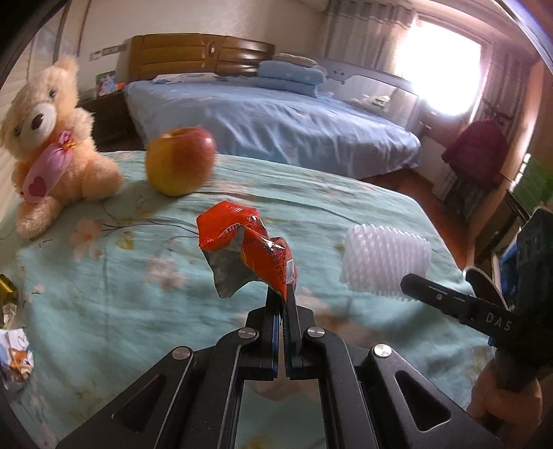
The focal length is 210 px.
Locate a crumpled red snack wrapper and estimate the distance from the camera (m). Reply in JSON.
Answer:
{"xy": [247, 247], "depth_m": 0.106}

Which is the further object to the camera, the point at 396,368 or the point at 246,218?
the point at 246,218

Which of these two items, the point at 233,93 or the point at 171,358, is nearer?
the point at 171,358

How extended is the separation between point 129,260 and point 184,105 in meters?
0.43

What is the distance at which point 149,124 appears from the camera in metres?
0.52

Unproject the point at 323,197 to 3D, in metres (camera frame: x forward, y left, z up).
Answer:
(0.302, -0.063, 0.058)

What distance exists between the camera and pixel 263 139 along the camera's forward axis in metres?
0.42

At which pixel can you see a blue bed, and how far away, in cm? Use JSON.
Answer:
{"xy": [277, 117], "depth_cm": 44.9}

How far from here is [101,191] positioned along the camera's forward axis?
19.5cm

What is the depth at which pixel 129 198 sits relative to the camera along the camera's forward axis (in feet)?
0.73

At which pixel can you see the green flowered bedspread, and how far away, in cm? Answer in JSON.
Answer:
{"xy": [104, 287], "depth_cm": 13.7}

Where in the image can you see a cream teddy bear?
(48, 145)

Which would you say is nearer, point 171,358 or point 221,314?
point 171,358

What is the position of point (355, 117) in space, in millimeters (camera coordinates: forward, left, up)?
(734, -308, 486)

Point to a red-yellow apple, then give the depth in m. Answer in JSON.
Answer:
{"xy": [180, 161], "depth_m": 0.202}

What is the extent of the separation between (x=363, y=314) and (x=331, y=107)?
1.34m

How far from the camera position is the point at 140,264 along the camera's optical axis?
0.17 metres

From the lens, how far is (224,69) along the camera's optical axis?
5.721 feet

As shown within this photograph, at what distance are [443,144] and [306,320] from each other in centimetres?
267.6

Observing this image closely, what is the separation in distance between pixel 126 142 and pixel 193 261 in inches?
72.85

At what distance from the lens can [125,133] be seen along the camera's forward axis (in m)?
1.33

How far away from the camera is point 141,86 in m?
1.00
